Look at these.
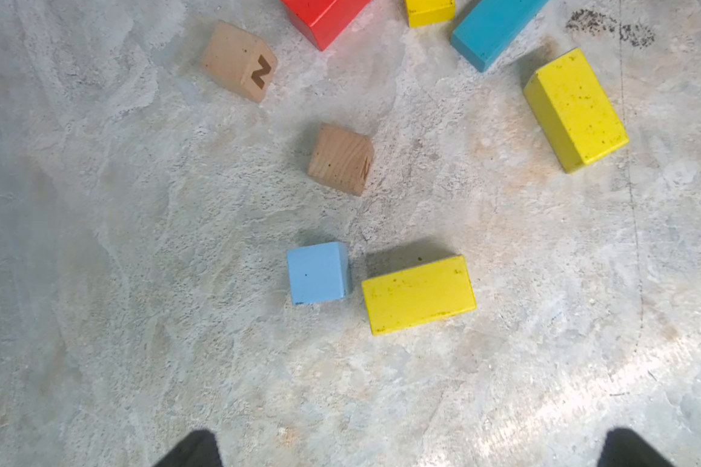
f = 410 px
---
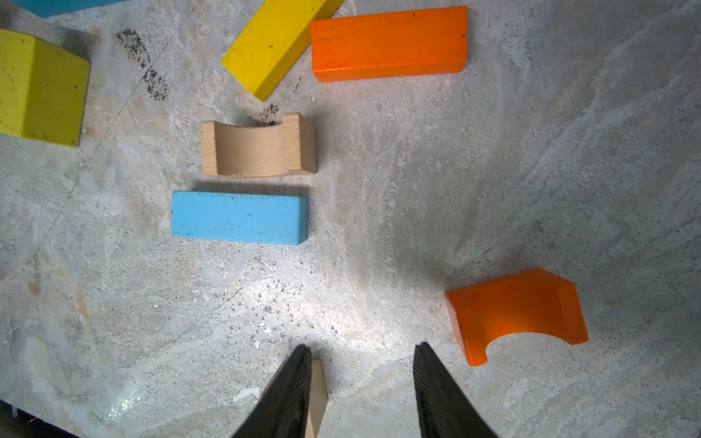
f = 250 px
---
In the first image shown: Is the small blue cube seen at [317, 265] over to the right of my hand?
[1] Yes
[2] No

[2]

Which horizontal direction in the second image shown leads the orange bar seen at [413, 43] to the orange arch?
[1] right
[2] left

[1]

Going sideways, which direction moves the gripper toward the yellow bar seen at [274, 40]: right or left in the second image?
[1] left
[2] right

[1]

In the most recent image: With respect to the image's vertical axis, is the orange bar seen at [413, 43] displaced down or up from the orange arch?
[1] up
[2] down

[1]

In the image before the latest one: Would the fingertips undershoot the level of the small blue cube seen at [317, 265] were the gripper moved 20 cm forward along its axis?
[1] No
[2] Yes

[1]

